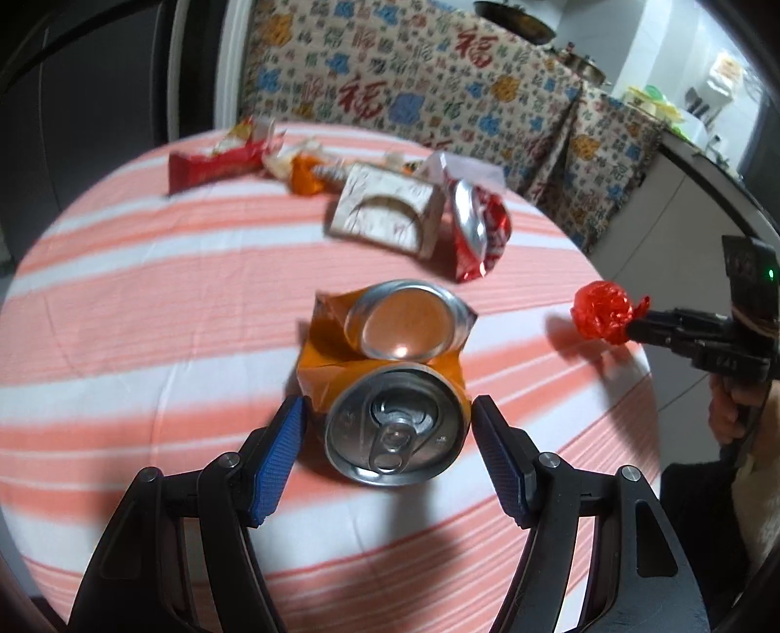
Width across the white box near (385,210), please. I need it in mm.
75
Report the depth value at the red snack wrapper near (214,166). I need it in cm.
20.7
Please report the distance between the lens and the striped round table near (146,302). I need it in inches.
5.5
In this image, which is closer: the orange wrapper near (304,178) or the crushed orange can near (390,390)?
crushed orange can
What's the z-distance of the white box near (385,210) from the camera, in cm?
21.6
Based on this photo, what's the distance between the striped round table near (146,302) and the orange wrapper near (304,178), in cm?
16.4
